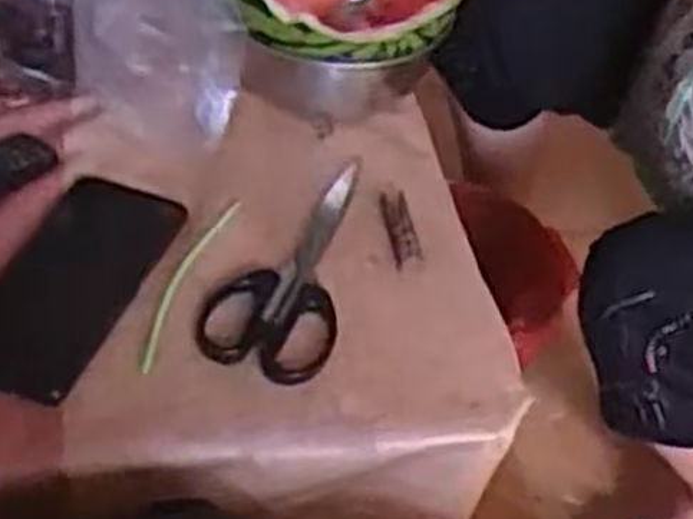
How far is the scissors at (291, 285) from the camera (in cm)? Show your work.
Opposite edges: (194, 335), (357, 180)
True size across the line of sight: about 13.7 cm
Apparent size = sqrt((357 - 194)^2 + (335 - 180)^2) = 225 px
Focal length: about 1140 px
Distance from the camera = focal length * true size / apparent size = 1140 * 13.7 / 225 = 69.4 cm
